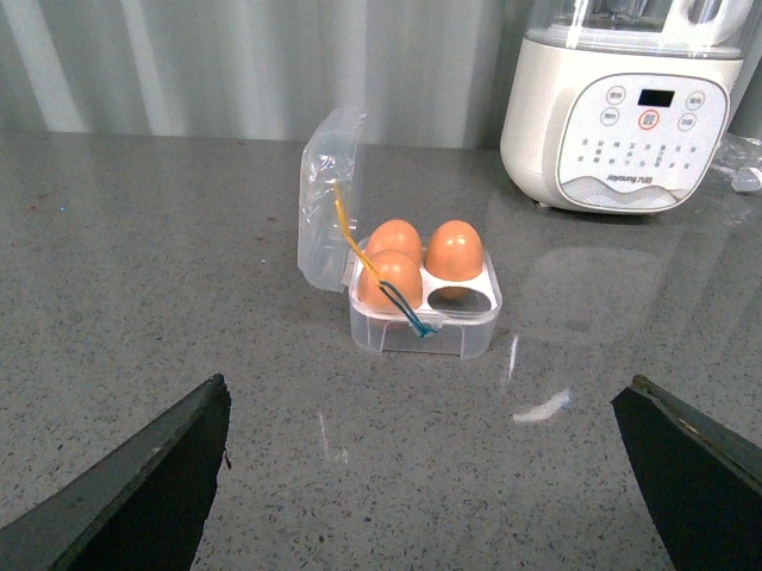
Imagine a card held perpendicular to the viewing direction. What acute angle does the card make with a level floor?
58 degrees.

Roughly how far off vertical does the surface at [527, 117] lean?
2 degrees.

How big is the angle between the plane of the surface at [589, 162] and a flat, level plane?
88 degrees.

